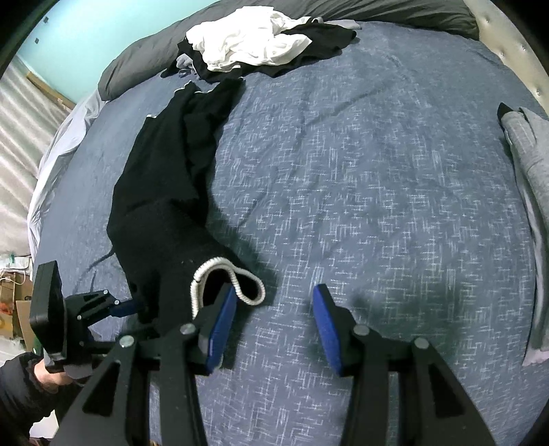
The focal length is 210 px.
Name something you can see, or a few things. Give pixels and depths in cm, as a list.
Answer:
- bedspread (377, 191): 20.9 cm

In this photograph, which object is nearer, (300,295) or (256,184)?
(300,295)

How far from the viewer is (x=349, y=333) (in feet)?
0.252

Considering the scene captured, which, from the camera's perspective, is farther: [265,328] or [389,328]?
[265,328]

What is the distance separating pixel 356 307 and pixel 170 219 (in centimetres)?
21.0

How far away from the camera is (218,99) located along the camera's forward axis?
1.129 ft

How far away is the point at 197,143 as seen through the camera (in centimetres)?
31.0

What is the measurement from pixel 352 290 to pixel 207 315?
0.466 feet

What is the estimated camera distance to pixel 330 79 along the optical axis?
0.988ft

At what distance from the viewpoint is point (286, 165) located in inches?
10.27

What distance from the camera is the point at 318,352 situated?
0.170 metres

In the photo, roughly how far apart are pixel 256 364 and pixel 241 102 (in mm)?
421

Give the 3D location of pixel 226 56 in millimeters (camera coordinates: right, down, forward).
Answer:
(-115, -426, 362)

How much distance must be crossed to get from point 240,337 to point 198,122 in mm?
347

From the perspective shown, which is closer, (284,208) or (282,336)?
(282,336)

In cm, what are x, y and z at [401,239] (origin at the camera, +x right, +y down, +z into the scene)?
(12.7, 0.6, 18.3)

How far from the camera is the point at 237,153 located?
297 mm

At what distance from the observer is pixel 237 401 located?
169 millimetres
